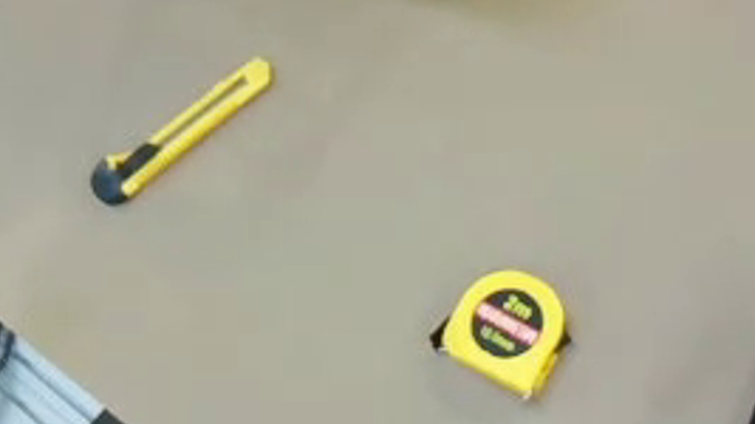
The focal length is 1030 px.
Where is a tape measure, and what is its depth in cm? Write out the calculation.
Pixel: (507, 326)
Opposite edges: (481, 374), (536, 278)
Size in the image = √((536 - 481)² + (374 - 278)²) = 111 px
Actual size ≈ 5.9 cm
Distance = focal length · actual size / size in the image = 1030 · 5.9 / 111 = 54.7 cm
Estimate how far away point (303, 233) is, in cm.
62.4
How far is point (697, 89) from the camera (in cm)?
57.4
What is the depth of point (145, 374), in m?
0.623
